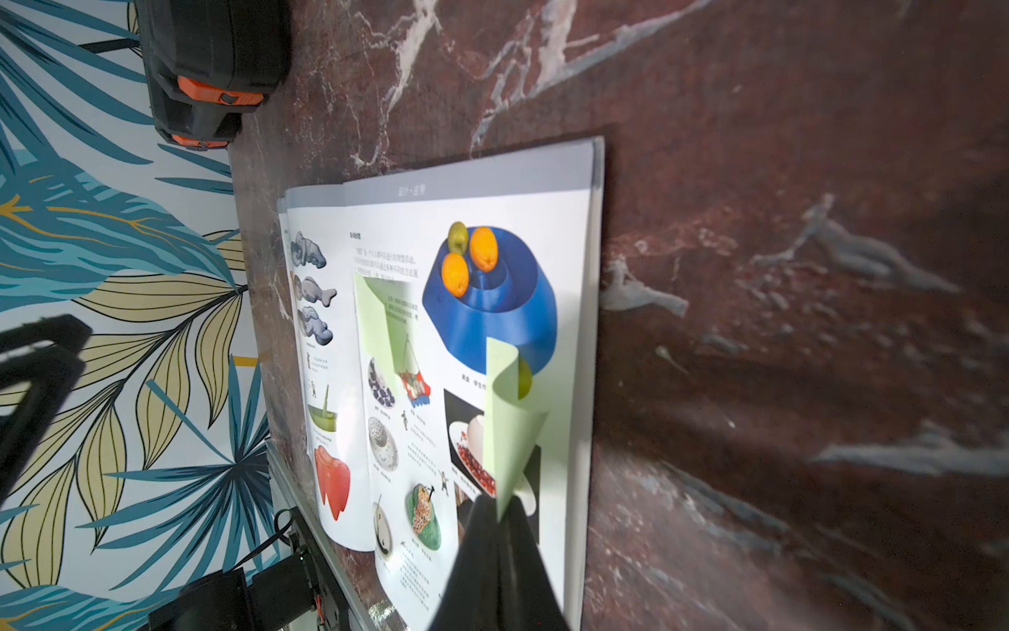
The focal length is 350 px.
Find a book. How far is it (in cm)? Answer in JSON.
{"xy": [443, 264], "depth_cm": 15.0}
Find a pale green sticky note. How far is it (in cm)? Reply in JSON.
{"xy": [510, 458], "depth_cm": 9.2}
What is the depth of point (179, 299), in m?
0.565
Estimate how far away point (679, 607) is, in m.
0.100
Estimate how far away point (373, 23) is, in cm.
17.7
